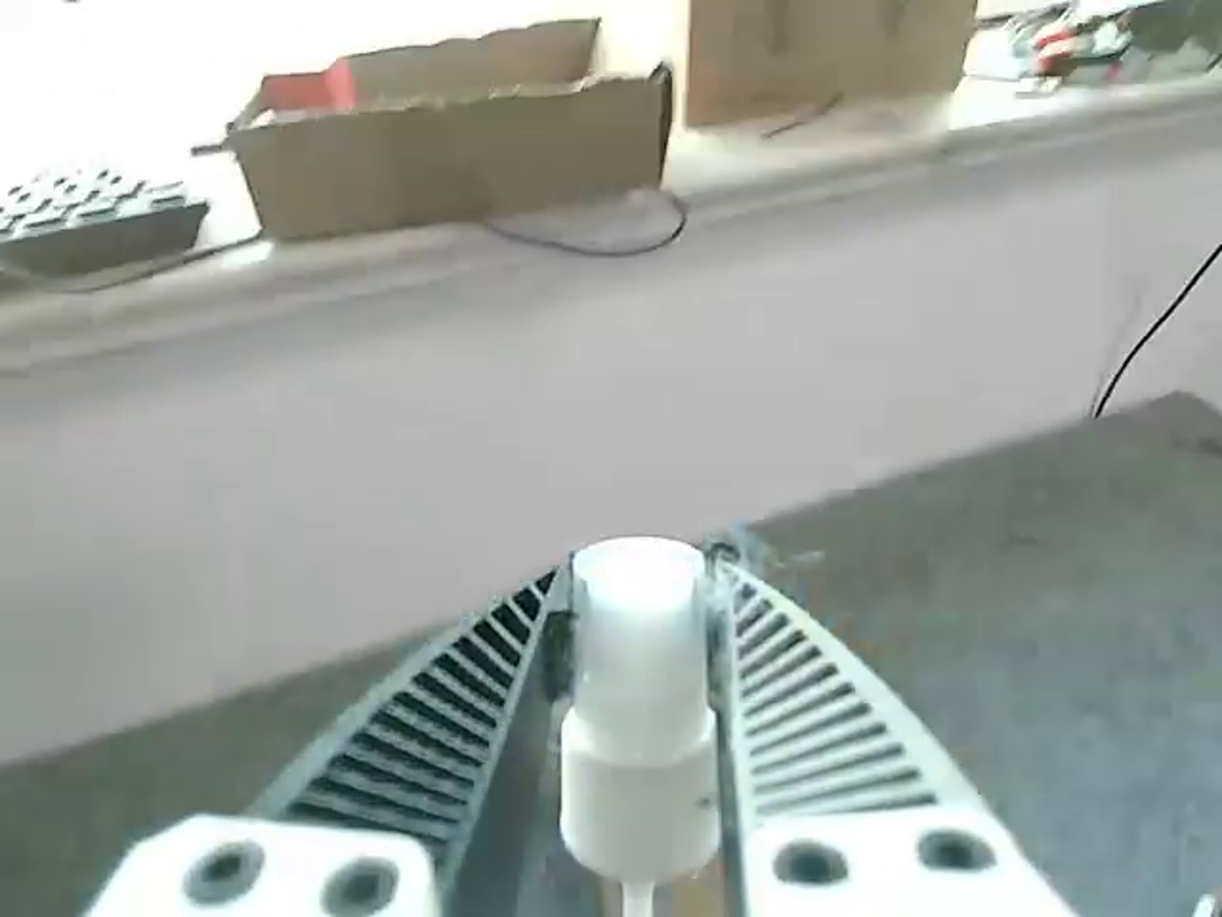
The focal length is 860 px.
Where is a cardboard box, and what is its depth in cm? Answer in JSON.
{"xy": [503, 123], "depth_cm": 37.0}
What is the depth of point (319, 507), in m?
0.488
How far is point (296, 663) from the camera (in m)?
0.531
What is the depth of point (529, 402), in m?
0.508
